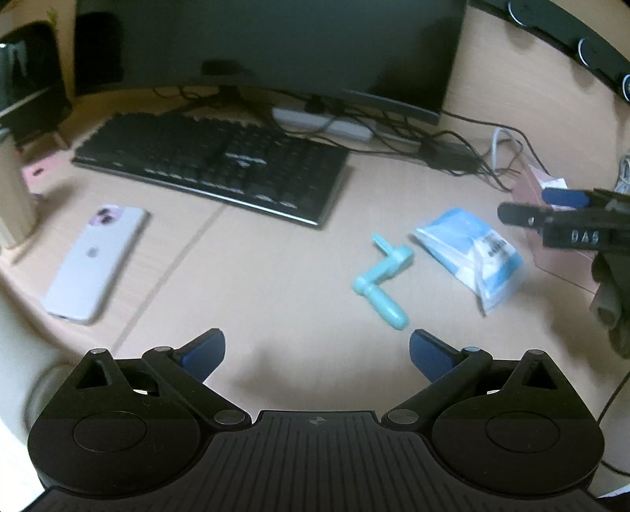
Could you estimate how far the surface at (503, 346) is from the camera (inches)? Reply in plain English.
The camera sees the surface at (503, 346) at a depth of 9.1 in.
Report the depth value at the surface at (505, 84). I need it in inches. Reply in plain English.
Looking through the camera, the surface at (505, 84) is about 15.0 in away.
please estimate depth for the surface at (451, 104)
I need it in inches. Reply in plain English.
The distance between the lens and the surface at (451, 104) is 17.5 in.
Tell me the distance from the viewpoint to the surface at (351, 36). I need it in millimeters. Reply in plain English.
Measured from the camera, the surface at (351, 36) is 308 mm away.
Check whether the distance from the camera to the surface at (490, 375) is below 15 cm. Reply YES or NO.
YES.
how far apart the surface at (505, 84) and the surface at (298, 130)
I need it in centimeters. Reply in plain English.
The direct distance between the surface at (505, 84) and the surface at (298, 130) works out to 39.4 cm.
